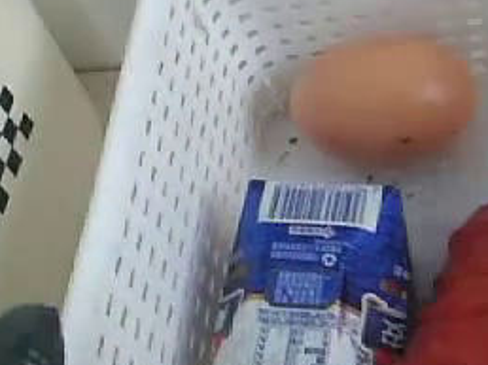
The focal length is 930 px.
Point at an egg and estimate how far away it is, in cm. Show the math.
Position in the image: (383, 95)
Opposite edges: (290, 104), (477, 95)
Span in the image = √((477 − 290)² + (104 − 95)²) = 187 px
Real span ≈ 5.9 cm
Distance from the camera = focal length × real span ÷ span in the image = 930 × 5.9 ÷ 187 = 29.3 cm
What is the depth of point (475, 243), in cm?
25.2
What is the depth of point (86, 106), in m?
0.321
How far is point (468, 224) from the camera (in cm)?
26.3
